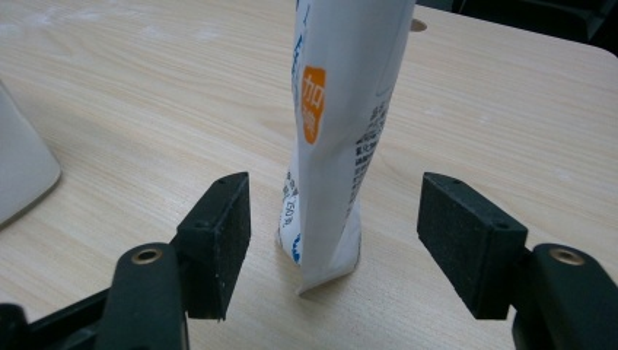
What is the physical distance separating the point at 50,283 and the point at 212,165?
101mm

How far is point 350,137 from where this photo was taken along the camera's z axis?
2.92 inches

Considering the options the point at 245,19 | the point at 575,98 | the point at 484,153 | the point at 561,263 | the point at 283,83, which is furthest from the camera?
the point at 245,19

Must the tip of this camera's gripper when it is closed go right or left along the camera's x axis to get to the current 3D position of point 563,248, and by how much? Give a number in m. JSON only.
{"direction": "right", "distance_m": 0.046}

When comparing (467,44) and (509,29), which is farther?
(509,29)

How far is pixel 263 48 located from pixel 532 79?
283mm

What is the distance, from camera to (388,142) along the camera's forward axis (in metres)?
0.238

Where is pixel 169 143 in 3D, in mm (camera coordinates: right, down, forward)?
(-96, -21, 218)

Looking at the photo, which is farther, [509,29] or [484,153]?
[509,29]

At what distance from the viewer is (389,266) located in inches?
6.65

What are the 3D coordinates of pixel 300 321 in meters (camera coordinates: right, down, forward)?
(-0.003, 0.068, 0.146)

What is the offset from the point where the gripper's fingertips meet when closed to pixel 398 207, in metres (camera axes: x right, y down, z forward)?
(0.047, 0.014, 0.084)

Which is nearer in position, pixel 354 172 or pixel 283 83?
pixel 354 172

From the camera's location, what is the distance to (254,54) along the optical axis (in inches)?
12.40

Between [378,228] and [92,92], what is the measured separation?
0.244 meters

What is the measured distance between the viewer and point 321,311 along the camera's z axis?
150mm

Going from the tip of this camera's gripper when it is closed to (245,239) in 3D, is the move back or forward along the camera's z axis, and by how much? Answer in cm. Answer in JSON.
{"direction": "back", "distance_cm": 1.9}

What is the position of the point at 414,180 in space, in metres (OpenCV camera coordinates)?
(0.071, 0.004, 0.213)

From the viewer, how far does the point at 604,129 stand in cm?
27.5

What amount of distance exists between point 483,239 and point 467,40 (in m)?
0.395

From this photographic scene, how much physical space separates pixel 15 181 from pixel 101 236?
0.052m

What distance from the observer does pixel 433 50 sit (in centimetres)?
35.7

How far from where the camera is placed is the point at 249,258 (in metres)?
0.165

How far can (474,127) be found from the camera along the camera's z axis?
0.260 metres

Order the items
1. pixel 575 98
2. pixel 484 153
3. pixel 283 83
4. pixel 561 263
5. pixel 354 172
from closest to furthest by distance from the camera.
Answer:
pixel 561 263
pixel 354 172
pixel 484 153
pixel 283 83
pixel 575 98

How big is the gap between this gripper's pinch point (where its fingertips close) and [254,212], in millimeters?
85

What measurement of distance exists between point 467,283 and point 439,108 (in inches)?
8.91
